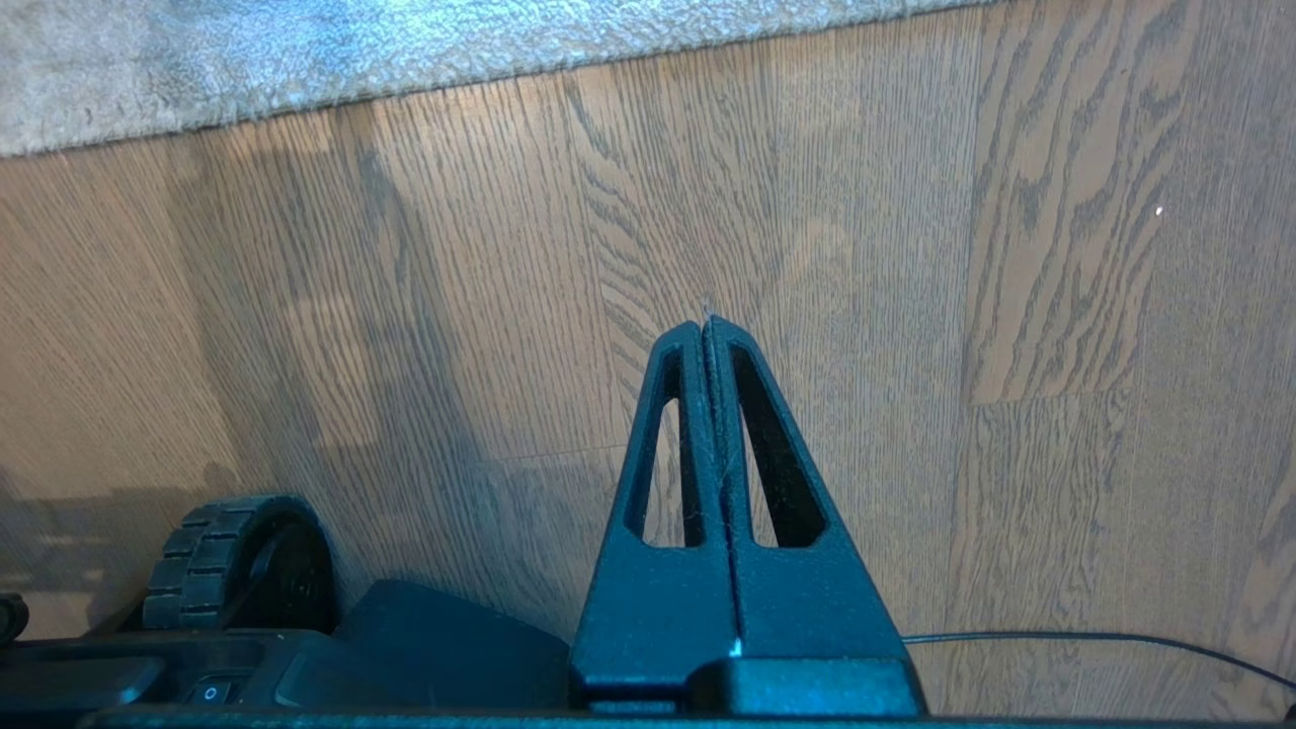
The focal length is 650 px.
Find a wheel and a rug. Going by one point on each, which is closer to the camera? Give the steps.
Wheel: at (245, 565), depth ≈ 44.4 cm
Rug: at (124, 69), depth ≈ 39.2 cm
Depths: 39.2 < 44.4
Answer: rug
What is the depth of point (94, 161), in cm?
42.6
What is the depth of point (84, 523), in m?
0.550
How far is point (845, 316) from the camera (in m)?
0.456
